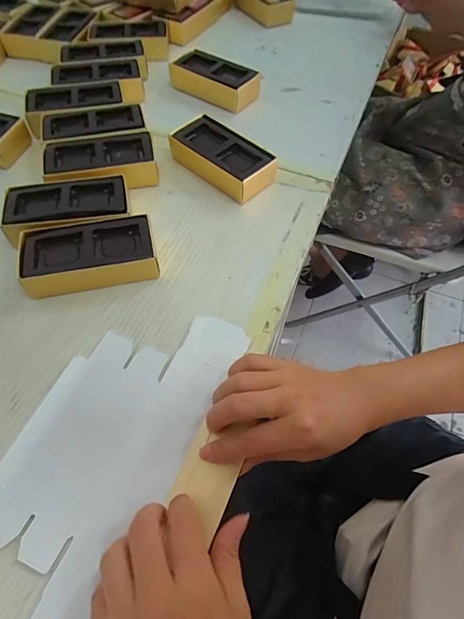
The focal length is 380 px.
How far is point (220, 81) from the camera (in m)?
0.486
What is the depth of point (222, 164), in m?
0.406
